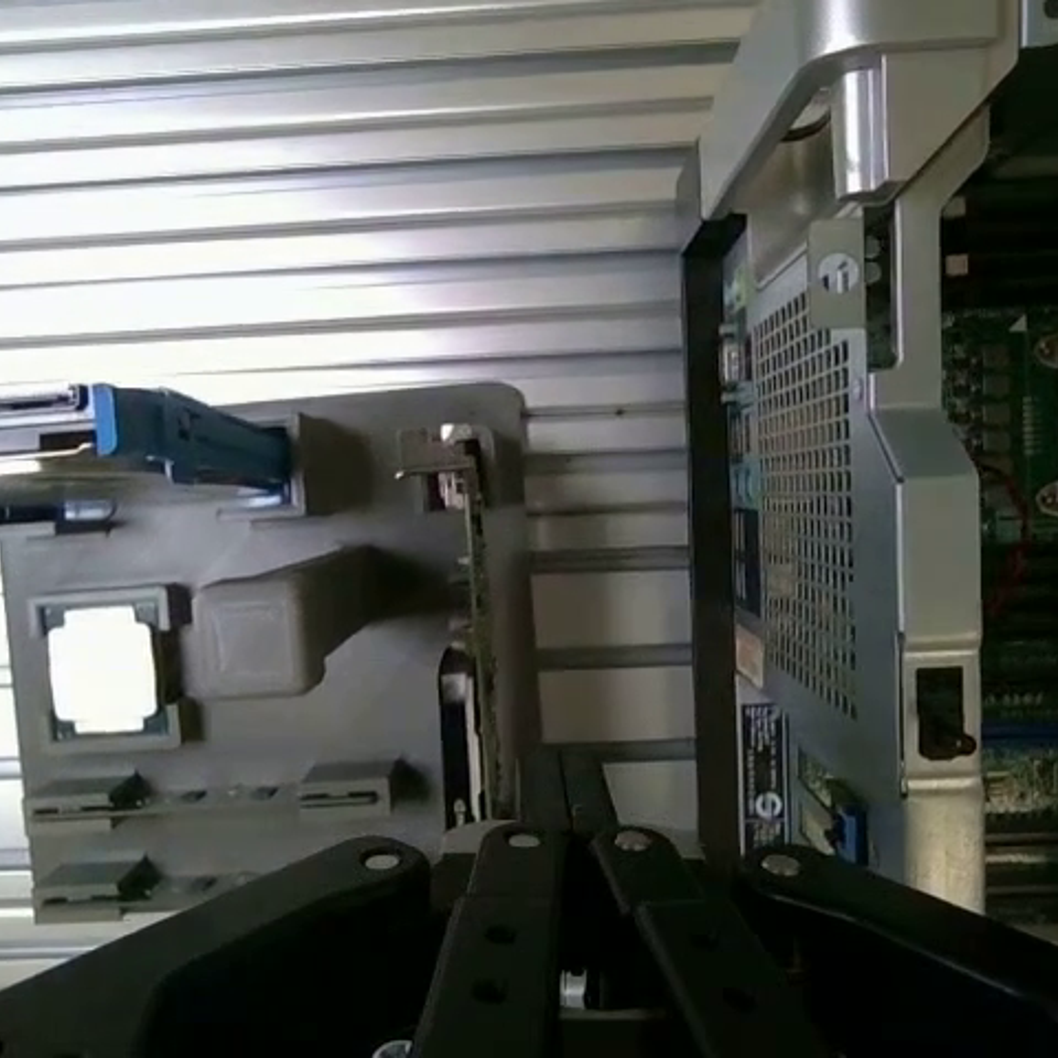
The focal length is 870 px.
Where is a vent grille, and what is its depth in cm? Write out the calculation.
Position in the image: (799, 364)
Edge pixels: (798, 296), (816, 692)
Size in pixels = sqrt((816 - 798)^2 + (692 - 296)^2) = 396 px
Real size ≈ 11.1 cm
Depth = focal length * real size / size in pixels = 870 * 11.1 / 396 = 24.4 cm
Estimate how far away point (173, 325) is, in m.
0.358
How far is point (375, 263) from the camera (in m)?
0.354
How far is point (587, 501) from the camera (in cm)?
35.3
